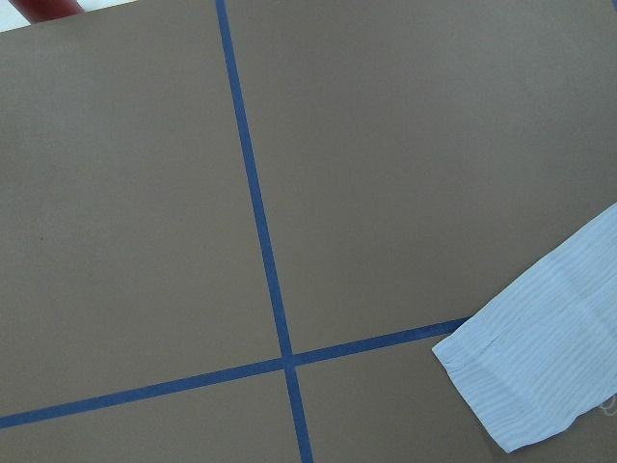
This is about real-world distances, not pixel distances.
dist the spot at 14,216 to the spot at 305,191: 0.284 m
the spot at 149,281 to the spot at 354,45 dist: 0.308 m
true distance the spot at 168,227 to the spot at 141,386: 0.145 m
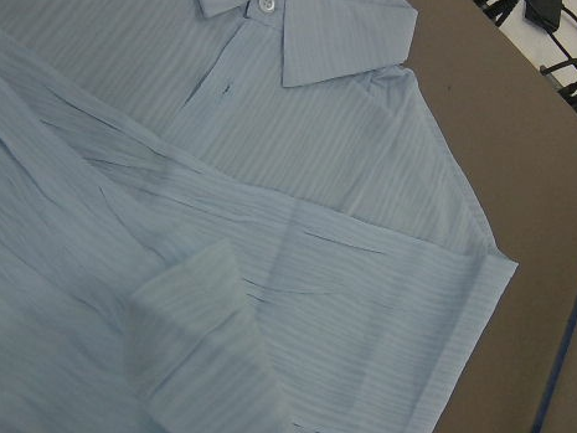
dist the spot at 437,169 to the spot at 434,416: 0.178 m
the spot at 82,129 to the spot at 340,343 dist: 0.205 m
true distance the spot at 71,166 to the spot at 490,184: 0.321 m
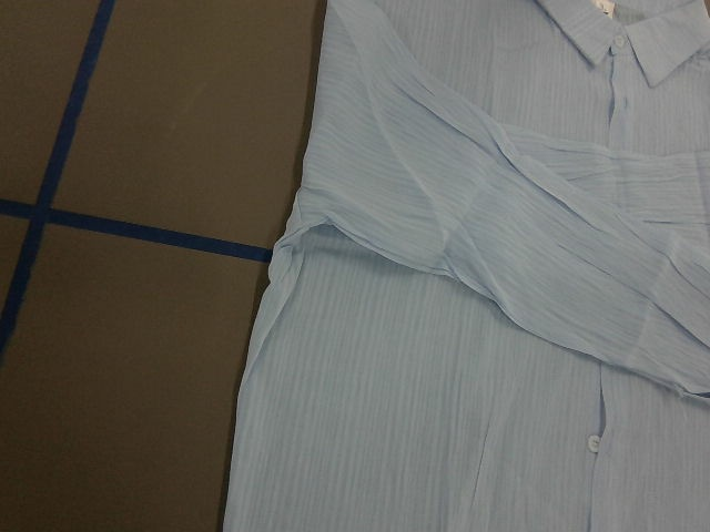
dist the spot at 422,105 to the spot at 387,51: 0.054 m
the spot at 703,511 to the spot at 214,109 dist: 0.474 m
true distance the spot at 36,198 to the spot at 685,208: 0.512 m
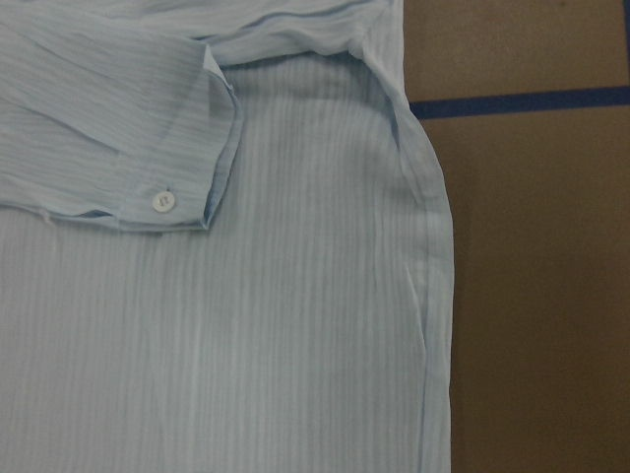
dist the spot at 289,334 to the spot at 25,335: 0.155 m
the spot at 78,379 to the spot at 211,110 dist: 0.167 m
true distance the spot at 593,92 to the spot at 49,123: 0.300 m
